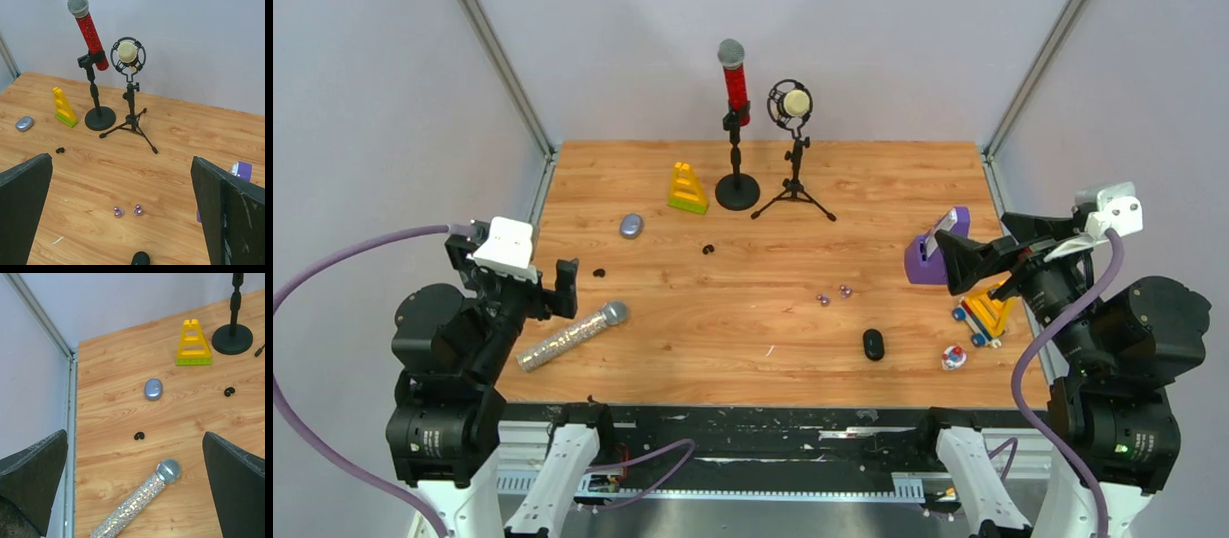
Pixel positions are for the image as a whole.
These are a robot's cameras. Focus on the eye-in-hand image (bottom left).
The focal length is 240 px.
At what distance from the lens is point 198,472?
1.694ft

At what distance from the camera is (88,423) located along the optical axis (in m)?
0.663

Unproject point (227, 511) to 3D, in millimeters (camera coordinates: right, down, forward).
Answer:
(44, 49, 109)

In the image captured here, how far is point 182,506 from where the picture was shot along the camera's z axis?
0.490 metres

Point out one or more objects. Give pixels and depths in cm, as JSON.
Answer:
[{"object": "black earbuds", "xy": [139, 436], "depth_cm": 59.8}]

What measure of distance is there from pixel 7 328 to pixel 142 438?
1.381 ft

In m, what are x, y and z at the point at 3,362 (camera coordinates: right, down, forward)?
(-0.285, -0.096, 0.534)

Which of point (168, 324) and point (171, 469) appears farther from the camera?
point (168, 324)

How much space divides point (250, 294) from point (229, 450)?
811 mm

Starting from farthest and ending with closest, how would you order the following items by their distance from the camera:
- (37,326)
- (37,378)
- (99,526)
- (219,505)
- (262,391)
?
(37,326)
(37,378)
(262,391)
(99,526)
(219,505)

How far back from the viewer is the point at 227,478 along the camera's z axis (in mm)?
109

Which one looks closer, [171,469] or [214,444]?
[214,444]

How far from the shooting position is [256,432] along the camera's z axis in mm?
526

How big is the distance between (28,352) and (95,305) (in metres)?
0.257

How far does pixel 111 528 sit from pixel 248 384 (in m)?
0.462

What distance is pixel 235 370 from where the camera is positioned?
62.4cm

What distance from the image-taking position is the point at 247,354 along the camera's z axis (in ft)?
2.093

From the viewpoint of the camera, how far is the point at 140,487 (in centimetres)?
49.7
